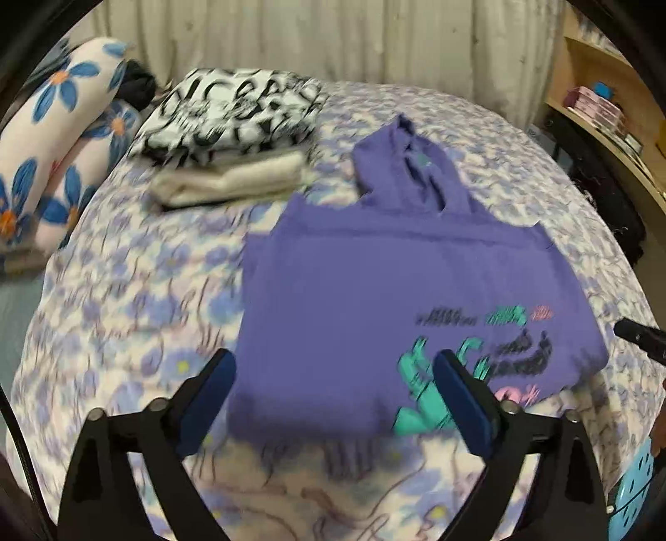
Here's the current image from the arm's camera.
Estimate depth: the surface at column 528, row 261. That's 12.0 inches.
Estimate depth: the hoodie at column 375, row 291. That's 10.2 inches.
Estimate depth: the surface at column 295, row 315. That's 9.5 inches.
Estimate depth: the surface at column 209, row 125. That's 11.2 inches.
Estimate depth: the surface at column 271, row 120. That's 11.6 inches.
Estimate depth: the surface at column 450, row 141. That's 21.7 inches.
